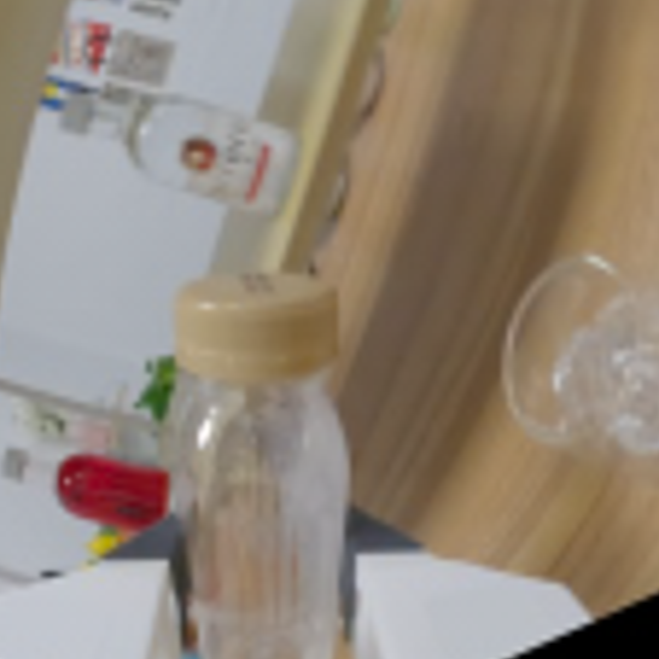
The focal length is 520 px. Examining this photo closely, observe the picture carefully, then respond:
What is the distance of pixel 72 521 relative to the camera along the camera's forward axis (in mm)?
1158

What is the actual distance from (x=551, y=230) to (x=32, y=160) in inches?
78.90

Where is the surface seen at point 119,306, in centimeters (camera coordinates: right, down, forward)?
(-86.8, -8.4, 199.5)

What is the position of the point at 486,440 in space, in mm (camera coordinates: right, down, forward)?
(94, 67, 289)

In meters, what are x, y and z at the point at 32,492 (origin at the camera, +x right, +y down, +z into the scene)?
(-0.782, 0.476, 1.171)

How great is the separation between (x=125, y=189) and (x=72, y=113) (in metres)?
1.85

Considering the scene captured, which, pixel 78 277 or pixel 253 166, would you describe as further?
pixel 78 277

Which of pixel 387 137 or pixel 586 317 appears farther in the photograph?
pixel 387 137

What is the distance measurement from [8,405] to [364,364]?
1494 mm

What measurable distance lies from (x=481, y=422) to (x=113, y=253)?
1909 mm

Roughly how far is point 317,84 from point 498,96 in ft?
0.69

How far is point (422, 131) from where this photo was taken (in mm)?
450

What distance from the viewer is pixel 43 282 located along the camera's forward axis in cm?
187.4

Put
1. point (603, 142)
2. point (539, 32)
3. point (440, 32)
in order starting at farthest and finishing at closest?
point (440, 32)
point (539, 32)
point (603, 142)

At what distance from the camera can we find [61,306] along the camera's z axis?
193.1 centimetres

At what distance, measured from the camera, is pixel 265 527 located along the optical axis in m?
0.10

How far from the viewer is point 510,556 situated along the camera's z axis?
0.24m

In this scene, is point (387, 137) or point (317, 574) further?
point (387, 137)

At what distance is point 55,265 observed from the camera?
1861mm

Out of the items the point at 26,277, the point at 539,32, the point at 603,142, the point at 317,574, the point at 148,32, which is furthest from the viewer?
the point at 26,277

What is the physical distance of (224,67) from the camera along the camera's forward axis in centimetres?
174.5

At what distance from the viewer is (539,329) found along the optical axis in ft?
0.60

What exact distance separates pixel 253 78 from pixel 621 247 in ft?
6.15
